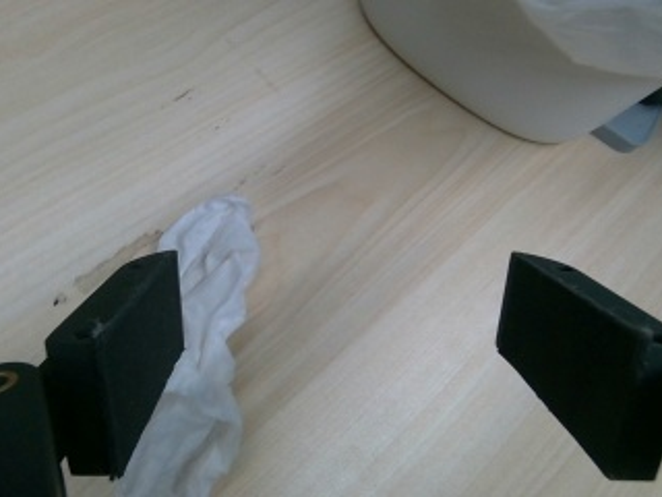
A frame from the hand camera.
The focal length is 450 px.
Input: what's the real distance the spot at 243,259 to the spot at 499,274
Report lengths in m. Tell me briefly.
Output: Looks like 0.138 m.
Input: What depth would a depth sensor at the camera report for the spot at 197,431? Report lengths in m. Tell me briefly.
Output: 0.164 m.
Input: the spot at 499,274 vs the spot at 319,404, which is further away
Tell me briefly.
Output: Looks like the spot at 499,274.
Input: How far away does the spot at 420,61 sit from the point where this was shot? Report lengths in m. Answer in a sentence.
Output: I'd say 0.264 m.
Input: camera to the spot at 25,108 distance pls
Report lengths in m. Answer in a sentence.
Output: The spot at 25,108 sits about 0.210 m away.
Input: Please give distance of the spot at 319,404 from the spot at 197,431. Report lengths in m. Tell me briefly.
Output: approx 0.058 m
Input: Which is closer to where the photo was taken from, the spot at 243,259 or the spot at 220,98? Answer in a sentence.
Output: The spot at 243,259 is in front.
